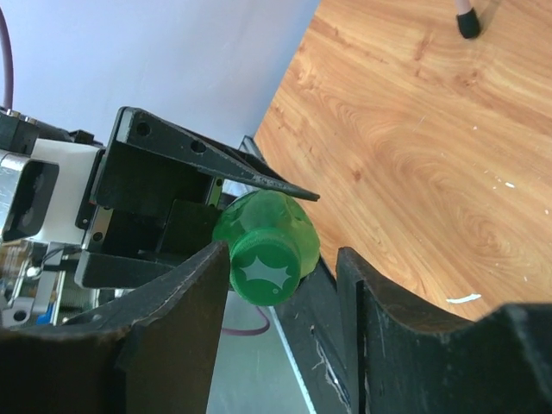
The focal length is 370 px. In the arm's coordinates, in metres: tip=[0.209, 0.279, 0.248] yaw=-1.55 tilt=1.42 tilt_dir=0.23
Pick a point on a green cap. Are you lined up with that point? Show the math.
Green cap: at (266, 256)
Spot straight below the gripper: (283, 250)
Offset right in the picture ~ -0.004 m
Offset up in the picture ~ -0.003 m
Picture right, in the arm's axes = (cos(yaw), sin(yaw)) = (cos(-1.55), sin(-1.55)) = (0.021, -1.000)
Picture up, in the arm's axes = (-sin(yaw), cos(yaw)) = (1.000, 0.021)
Move = offset right * picture right + offset up * picture up = -0.004 * (0.021, -1.000) + (-0.003) * (1.000, 0.021) = (-0.003, 0.004) m
New position = tip + move = (0.209, 0.279) + (-0.003, 0.004) = (0.206, 0.283) m
Distance to move = sqrt((-0.003)**2 + 0.004**2) = 0.005 m
Lined up (within 0.02 m)? 0.005 < 0.02, so yes
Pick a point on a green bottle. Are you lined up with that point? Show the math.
Green bottle: at (266, 228)
Spot straight below the gripper: (283, 250)
Offset right in the picture ~ -0.014 m
Offset up in the picture ~ 0.013 m
Picture right, in the arm's axes = (cos(yaw), sin(yaw)) = (cos(-1.55), sin(-1.55)) = (0.021, -1.000)
Picture up, in the arm's axes = (-sin(yaw), cos(yaw)) = (1.000, 0.021)
Move = offset right * picture right + offset up * picture up = -0.014 * (0.021, -1.000) + 0.013 * (1.000, 0.021) = (0.013, 0.014) m
New position = tip + move = (0.209, 0.279) + (0.013, 0.014) = (0.222, 0.293) m
Distance to move = sqrt(0.013**2 + 0.014**2) = 0.019 m
Lined up (within 0.02 m)? 0.019 < 0.02, so yes
